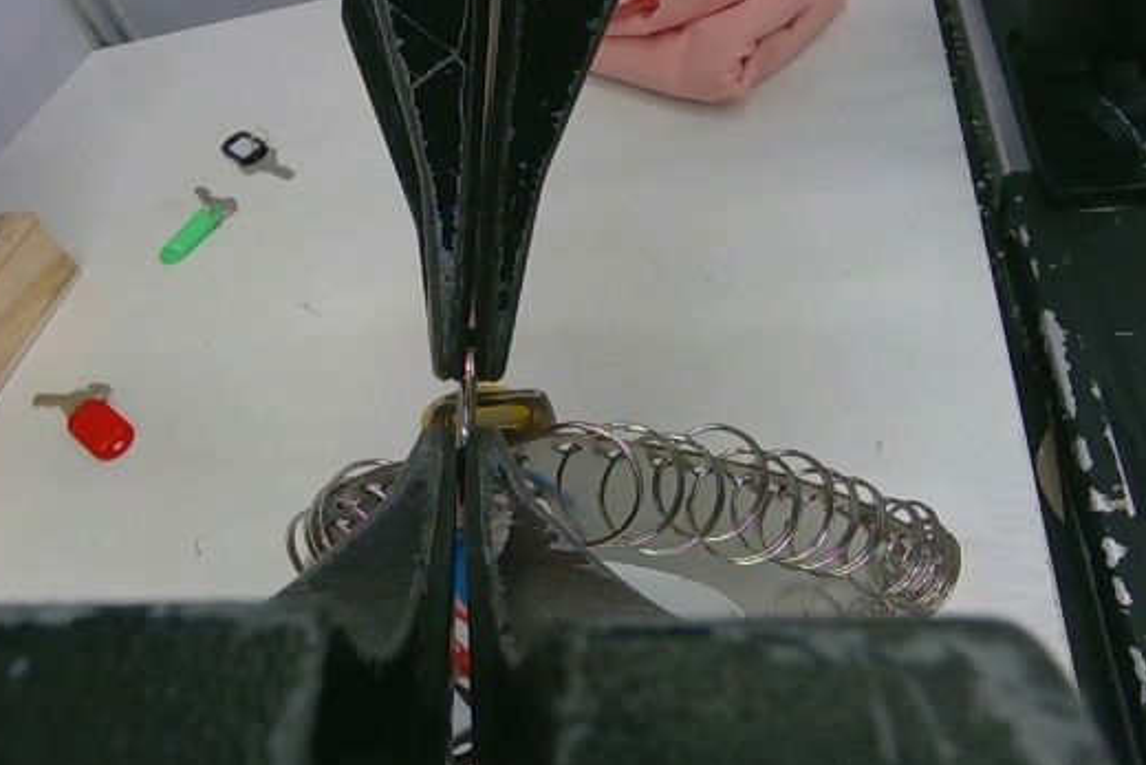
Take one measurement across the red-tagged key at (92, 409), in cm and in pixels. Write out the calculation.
Actual size ≈ 2.9 cm
Edge pixels: (72, 434), (109, 390)
Size in pixels = √((109 - 72)² + (434 - 390)²) = 57 px
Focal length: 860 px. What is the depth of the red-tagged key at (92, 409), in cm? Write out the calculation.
Depth = focal length · actual size / size in pixels = 860 · 2.9 / 57 = 43.8 cm
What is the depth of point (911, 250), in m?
0.345
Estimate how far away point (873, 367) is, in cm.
31.3
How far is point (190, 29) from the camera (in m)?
0.766
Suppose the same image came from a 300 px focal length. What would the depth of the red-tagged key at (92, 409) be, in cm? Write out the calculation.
Depth = focal length · actual size / size in pixels = 300 · 2.9 / 57 = 15.3 cm
